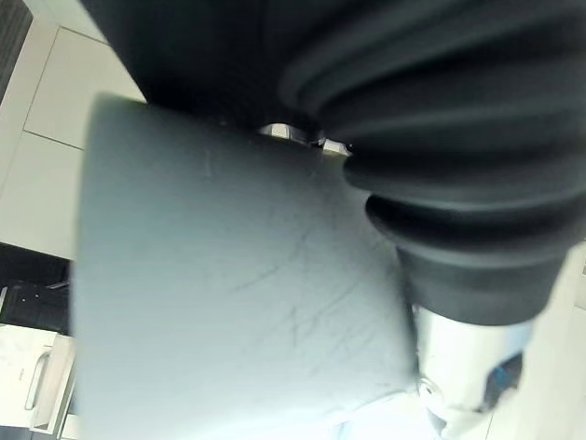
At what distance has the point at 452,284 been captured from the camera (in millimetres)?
64

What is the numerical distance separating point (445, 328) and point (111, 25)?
0.347ft

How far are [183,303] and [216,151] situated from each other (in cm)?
3.8

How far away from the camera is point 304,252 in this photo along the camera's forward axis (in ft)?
0.24

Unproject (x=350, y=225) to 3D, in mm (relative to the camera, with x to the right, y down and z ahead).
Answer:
(16, 1, 79)

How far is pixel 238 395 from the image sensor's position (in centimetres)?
6.4

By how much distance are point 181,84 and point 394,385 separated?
0.329ft

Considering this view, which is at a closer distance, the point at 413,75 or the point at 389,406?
the point at 413,75

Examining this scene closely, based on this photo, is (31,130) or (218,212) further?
(31,130)

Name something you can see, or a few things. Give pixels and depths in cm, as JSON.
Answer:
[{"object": "cup", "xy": [238, 295], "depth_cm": 6.6}]

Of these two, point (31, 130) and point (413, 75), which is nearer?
point (413, 75)

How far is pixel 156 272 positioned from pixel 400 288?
6.5 cm

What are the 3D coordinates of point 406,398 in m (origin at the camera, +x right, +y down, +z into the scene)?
(0.033, 0.052, 0.080)

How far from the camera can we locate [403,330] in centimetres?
8.0

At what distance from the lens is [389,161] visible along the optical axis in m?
0.06

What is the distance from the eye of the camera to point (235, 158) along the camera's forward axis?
74mm

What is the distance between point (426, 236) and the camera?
0.196ft

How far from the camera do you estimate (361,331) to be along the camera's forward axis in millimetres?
75
